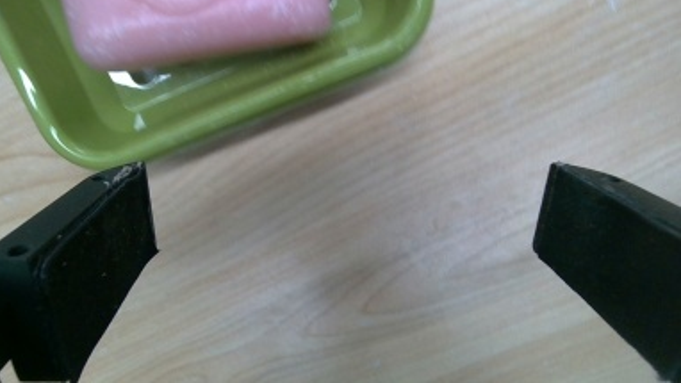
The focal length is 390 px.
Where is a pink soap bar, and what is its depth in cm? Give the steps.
Pixel: (163, 9)
Edge pixels: (66, 12), (328, 12)
Span in pixels = 328 - 66 = 262 px
Physical span ~ 7.3 cm
Distance = focal length * physical span / span in pixels = 390 * 7.3 / 262 = 10.9 cm
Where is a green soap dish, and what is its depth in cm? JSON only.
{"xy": [114, 120], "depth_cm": 13.9}
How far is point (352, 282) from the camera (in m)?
0.169
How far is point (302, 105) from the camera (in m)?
0.153
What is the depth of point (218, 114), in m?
0.119
